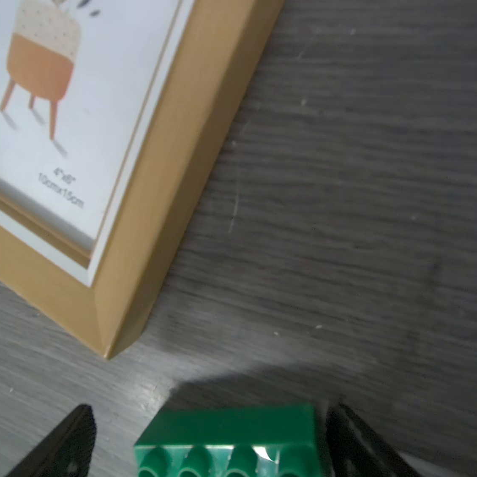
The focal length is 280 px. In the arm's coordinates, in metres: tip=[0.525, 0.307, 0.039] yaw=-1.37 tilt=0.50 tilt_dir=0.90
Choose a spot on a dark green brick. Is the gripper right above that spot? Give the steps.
Dark green brick: pixel (230, 457)
Going straight down, the gripper lands at: (232, 391)
Offset right in the image ≈ 0.006 m
Offset up in the image ≈ -0.009 m
Image right, in the arm's axes = (cos(yaw), sin(yaw)) = (cos(-1.37), sin(-1.37)) = (0.199, -0.980)
Image up, in the arm's axes = (-sin(yaw), cos(yaw)) = (0.980, 0.199)
Move = offset right × image right + offset up × image up = 0.006 × (0.199, -0.980) + (-0.009) × (0.980, 0.199) = (-0.008, -0.008) m
New position = tip + move = (0.525, 0.307) + (-0.008, -0.008) = (0.517, 0.299) m
Length of the move = √((-0.008)² + (-0.008)²) = 0.011 m
Lined up (within 0.02 m)? 0.011 < 0.02, so yes
